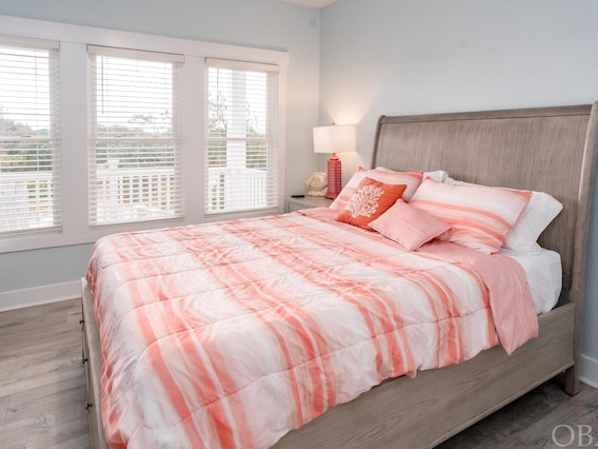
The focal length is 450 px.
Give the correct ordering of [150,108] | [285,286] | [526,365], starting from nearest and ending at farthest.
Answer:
[285,286], [526,365], [150,108]

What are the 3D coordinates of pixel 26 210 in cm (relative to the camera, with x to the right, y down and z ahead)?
(-201, -10, 335)

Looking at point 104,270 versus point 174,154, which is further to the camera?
point 174,154

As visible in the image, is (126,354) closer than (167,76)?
Yes

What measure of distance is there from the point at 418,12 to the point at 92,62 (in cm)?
248

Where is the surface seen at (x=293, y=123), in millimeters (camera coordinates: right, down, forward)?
(-57, -998, 4478)

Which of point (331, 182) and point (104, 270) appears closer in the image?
point (104, 270)

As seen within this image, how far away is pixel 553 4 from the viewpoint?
248 cm

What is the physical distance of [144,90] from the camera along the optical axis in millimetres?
3668

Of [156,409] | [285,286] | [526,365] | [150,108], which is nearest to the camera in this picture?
[156,409]

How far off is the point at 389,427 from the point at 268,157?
3.16 metres

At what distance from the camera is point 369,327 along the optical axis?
1.57 metres

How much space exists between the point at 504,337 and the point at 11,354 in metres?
2.71

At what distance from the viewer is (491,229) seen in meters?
2.28

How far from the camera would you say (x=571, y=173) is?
2.36 m

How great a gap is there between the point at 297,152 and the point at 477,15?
2123 millimetres

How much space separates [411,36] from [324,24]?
1258 mm

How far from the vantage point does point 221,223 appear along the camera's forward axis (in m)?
2.96

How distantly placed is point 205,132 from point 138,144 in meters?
0.58

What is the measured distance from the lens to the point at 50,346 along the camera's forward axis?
9.21 ft

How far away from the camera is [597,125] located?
2.24m

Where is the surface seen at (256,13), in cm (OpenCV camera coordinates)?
(-39, -191, 409)

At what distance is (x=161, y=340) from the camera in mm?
1330
